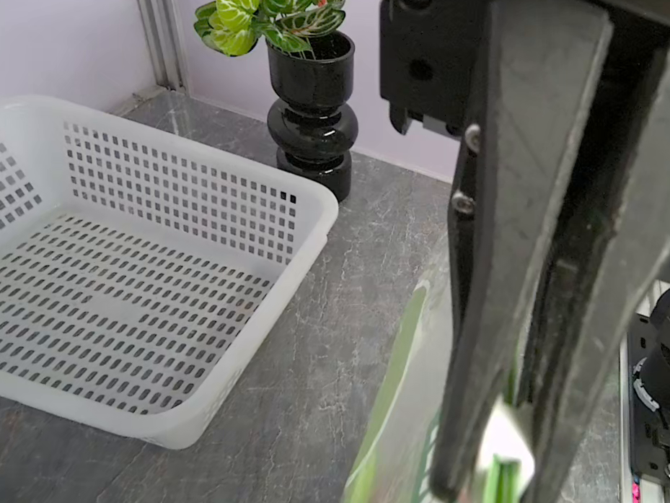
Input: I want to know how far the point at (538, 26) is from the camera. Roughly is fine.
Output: Its depth is about 8 centimeters.
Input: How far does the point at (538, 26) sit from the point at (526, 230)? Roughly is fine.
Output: Close to 3 centimeters.
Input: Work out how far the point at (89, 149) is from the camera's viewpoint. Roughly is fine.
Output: It's about 59 centimeters away.
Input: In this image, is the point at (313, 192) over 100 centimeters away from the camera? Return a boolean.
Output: False
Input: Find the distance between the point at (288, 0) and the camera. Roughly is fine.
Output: About 46 centimeters.
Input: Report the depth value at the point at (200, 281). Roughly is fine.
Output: About 56 centimeters.
